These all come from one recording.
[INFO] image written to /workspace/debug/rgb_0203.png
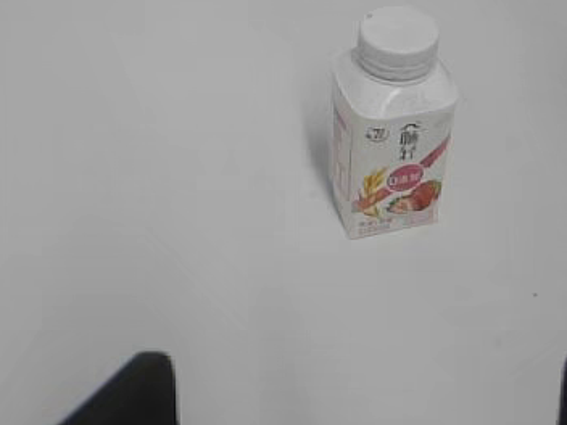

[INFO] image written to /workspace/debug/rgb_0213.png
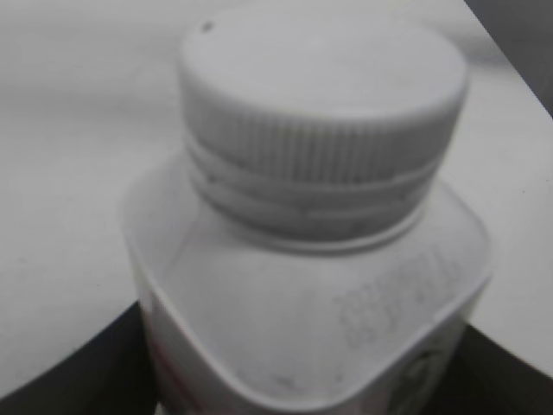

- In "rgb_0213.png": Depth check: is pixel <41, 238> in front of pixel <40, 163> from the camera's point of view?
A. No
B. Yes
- B
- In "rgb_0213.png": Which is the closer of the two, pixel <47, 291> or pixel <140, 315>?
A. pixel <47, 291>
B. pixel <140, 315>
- B
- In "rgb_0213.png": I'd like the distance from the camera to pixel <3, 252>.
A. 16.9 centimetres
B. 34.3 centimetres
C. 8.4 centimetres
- A
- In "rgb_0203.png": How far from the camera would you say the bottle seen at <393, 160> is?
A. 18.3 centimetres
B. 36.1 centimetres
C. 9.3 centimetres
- B
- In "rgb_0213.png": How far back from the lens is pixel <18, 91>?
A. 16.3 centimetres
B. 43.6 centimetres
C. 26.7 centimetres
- C
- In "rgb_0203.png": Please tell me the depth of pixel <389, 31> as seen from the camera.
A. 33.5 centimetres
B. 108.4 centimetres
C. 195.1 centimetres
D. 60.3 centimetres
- A
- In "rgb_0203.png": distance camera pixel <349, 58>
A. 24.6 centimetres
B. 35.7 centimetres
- B
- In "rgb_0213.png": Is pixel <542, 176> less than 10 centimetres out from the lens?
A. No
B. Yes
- A
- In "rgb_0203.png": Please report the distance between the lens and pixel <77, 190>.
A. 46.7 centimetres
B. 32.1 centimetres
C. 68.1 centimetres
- A
